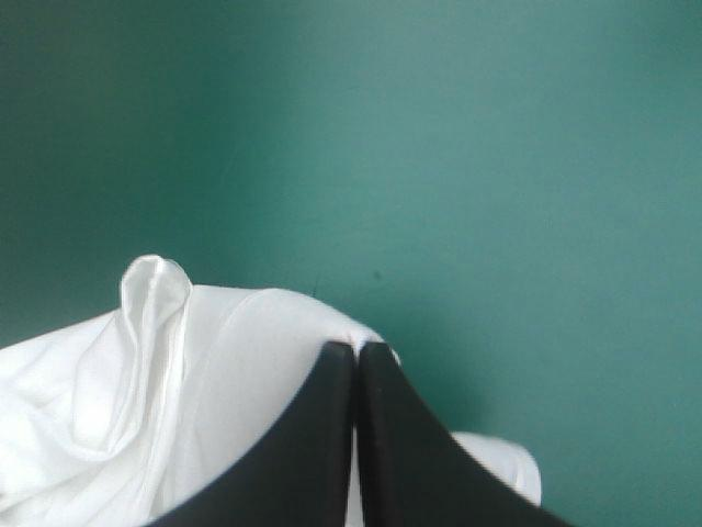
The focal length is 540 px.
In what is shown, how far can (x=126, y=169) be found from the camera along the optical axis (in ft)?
1.045

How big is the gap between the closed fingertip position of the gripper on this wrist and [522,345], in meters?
0.179

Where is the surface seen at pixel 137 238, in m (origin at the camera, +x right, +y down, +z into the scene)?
(-0.121, 0.000, 0.309)

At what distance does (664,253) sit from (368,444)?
0.249 m

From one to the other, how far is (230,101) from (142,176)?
0.068 metres

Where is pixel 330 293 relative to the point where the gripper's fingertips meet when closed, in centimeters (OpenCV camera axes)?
(-1.2, -0.2, 16.9)

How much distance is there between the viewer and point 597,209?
286 mm

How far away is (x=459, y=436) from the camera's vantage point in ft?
0.884

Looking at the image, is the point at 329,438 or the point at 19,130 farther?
the point at 19,130

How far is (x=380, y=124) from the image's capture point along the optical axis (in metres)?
0.308

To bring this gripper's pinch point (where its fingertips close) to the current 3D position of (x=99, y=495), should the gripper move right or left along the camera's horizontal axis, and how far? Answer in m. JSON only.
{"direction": "left", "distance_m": 0.120}

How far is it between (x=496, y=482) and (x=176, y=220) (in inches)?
10.62

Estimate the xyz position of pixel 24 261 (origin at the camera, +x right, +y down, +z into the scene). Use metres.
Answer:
(-0.186, 0.014, 0.313)

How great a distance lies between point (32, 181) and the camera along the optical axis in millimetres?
322

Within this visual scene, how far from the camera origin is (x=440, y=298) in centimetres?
28.6

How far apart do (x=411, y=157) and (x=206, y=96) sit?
5.02 inches

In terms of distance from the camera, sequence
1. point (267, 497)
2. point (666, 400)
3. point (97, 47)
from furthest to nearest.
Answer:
1. point (97, 47)
2. point (666, 400)
3. point (267, 497)

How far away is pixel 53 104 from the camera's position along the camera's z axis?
0.331 meters

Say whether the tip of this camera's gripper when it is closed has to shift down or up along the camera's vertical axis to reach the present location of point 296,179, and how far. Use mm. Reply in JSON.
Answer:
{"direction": "up", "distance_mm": 65}

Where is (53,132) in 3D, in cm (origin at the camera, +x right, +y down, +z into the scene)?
(-17.8, -6.3, 32.8)

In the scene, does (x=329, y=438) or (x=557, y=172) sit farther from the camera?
(x=557, y=172)

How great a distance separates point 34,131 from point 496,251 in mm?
280

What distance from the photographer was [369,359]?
0.351 feet

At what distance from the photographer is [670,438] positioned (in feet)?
0.859

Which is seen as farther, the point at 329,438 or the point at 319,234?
the point at 319,234

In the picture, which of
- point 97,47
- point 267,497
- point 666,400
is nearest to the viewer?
point 267,497

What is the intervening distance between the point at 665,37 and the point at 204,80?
0.261m
